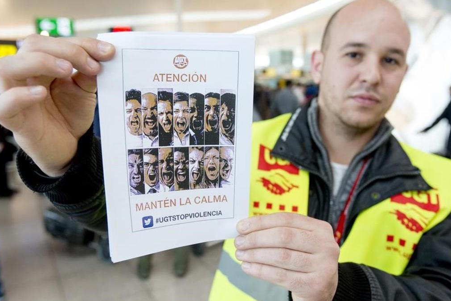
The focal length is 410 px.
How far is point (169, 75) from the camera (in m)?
0.406
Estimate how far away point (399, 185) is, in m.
0.591
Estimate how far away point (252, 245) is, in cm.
41.2
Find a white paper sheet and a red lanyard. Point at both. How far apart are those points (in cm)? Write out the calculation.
White paper sheet: pixel (173, 136), depth: about 42.0 cm
Red lanyard: pixel (346, 205), depth: about 62.0 cm
Gap in the image plane: about 25.9 cm
Depth gap = 62.0 - 42.0 = 20.0 cm
Distance = sqrt(gap in the image plane^2 + depth gap^2) = sqrt(25.9^2 + 20.0^2) = 32.7 cm
